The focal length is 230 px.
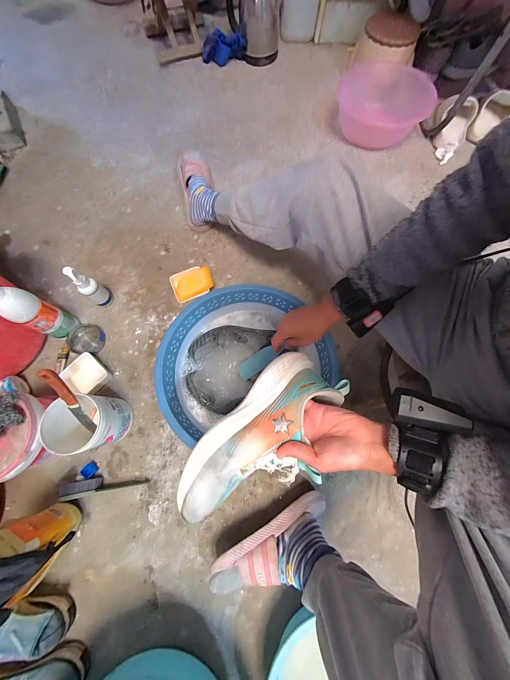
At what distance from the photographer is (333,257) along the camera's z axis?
429 mm

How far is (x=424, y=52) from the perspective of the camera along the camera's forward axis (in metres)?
0.857

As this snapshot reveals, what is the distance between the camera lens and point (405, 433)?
256 millimetres

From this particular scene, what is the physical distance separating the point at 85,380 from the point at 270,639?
68.7cm

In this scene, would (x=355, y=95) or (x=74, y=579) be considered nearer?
(x=74, y=579)

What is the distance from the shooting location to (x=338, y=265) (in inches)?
16.92

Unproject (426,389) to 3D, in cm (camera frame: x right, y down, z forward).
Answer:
(29.7, 8.5, 40.7)

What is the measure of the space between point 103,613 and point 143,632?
88 mm

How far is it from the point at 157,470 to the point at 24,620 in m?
0.287

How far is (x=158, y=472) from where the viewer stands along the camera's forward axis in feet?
1.722

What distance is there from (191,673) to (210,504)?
0.349 m

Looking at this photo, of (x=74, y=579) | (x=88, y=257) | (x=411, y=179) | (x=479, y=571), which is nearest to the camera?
(x=479, y=571)

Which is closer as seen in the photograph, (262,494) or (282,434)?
(282,434)

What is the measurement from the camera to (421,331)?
36.4cm

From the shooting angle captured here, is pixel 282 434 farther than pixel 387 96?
No

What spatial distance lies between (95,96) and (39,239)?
704mm

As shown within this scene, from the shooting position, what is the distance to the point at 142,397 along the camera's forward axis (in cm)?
57.4

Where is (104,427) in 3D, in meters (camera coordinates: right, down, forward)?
(-0.294, 0.172, 0.459)

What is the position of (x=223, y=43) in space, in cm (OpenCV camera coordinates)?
(-12.0, -114.0, 90.1)

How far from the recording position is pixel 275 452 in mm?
305

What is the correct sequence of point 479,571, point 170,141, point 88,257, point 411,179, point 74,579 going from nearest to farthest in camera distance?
point 479,571 → point 74,579 → point 88,257 → point 411,179 → point 170,141

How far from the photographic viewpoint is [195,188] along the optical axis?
66.2cm

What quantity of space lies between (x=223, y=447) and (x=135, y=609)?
1.523 feet
